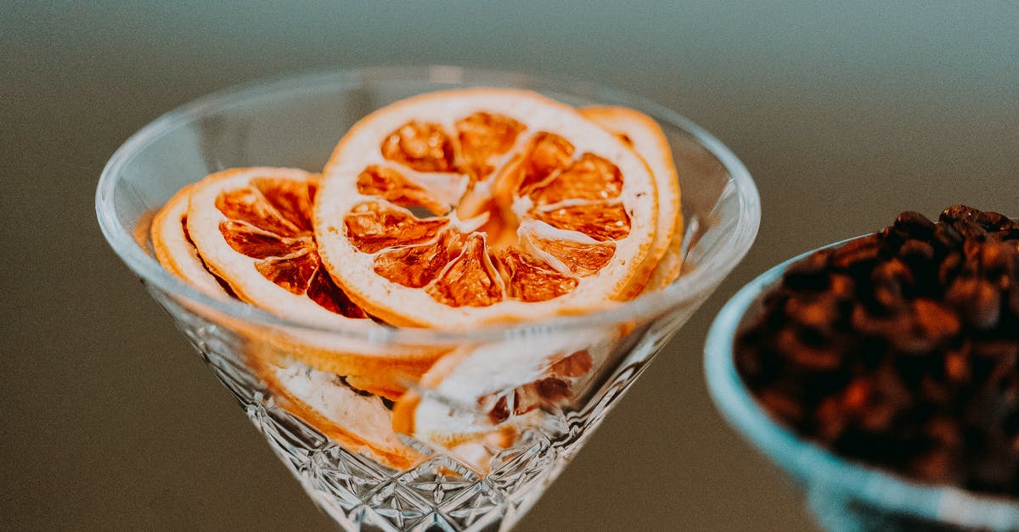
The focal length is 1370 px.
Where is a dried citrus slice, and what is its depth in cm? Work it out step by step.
Pixel: (482, 211)
Edge pixels: (314, 211), (656, 208)
Apparent size = √((656 − 314)² + (211 − 208)²) = 342 px
Physical size ≈ 6.0 cm
Depth = focal length × physical size ÷ apparent size = 1370 × 6.0 ÷ 342 = 24.0 cm
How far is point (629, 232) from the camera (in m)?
0.231
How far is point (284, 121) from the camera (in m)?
0.263
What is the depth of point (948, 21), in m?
0.314
